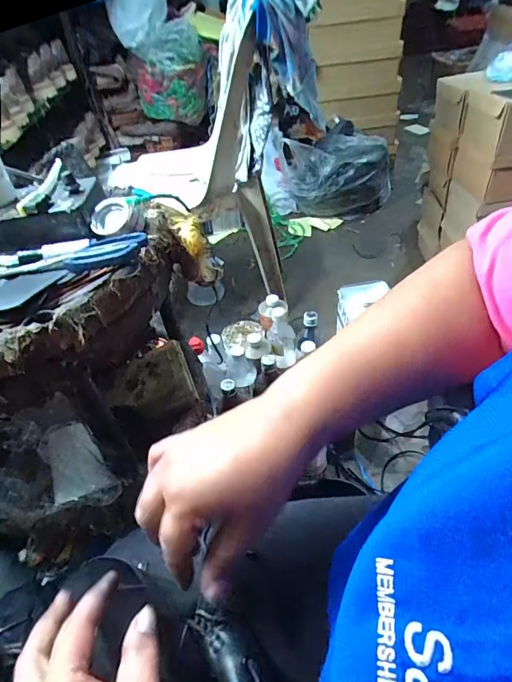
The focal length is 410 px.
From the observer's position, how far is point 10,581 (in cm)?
72.3

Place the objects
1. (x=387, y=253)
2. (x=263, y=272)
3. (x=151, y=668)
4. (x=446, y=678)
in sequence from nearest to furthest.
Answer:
(x=446, y=678) → (x=151, y=668) → (x=263, y=272) → (x=387, y=253)

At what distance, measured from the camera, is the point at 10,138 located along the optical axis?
101.1 cm

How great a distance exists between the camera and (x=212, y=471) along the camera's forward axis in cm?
24.0

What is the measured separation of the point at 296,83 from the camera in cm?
78.7

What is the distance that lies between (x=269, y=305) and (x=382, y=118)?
1.15 metres

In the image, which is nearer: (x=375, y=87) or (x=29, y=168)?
(x=29, y=168)

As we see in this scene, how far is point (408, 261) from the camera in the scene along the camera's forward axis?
1341mm

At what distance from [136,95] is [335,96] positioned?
0.77 metres

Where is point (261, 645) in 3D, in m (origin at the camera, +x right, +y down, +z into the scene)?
(0.004, 0.209, 0.284)

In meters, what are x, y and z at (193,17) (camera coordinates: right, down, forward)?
(-0.237, -1.222, 1.560)

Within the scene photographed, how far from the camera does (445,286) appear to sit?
28.9cm

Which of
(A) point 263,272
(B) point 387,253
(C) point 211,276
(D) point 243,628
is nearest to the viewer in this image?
(D) point 243,628

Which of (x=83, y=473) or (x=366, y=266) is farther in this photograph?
(x=366, y=266)

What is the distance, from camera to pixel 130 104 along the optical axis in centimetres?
159.6

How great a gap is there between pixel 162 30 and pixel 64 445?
58.79 inches

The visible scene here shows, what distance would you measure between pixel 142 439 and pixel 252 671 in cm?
35.1

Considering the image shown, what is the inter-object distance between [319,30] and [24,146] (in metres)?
1.07

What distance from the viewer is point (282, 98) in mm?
832

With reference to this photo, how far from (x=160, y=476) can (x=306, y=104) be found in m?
0.81

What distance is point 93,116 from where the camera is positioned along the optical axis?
1481mm

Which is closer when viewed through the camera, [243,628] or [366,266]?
[243,628]

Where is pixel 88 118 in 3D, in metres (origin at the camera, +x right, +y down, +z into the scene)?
(-0.593, -0.784, 1.457)
